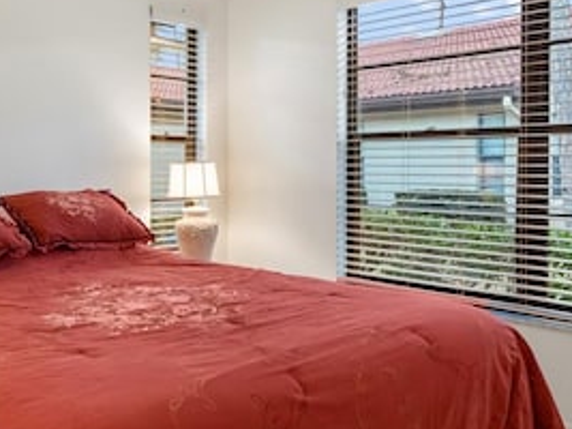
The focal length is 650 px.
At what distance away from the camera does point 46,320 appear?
71.8 inches

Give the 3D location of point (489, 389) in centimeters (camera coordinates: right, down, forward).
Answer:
(55, 49, 204)

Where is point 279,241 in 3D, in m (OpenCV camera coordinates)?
(-0.07, 0.17, 4.37)

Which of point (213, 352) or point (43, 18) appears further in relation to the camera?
point (43, 18)

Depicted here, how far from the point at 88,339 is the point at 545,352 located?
245cm

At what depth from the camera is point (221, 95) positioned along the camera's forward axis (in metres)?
4.56

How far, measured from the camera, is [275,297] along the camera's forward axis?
2.24 meters

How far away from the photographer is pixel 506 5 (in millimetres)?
3458

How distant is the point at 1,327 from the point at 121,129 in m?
2.27

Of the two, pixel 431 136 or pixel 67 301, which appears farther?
pixel 431 136

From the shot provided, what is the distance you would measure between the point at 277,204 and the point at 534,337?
165cm

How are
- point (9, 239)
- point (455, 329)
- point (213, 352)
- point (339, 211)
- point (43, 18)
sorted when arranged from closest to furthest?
point (213, 352), point (455, 329), point (9, 239), point (43, 18), point (339, 211)

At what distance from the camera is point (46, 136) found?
342cm

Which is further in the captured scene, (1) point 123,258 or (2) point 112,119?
(2) point 112,119

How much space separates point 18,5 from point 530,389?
290 centimetres

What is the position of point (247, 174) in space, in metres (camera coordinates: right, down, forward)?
(-0.28, -0.28, 4.52)

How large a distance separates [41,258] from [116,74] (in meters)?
1.43

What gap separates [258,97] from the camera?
442cm

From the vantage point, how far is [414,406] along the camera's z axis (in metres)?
1.76

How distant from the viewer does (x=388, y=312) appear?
204 centimetres

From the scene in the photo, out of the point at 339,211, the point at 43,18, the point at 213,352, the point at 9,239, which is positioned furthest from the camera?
the point at 339,211

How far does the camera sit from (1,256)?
2661 millimetres

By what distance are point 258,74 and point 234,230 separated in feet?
3.59
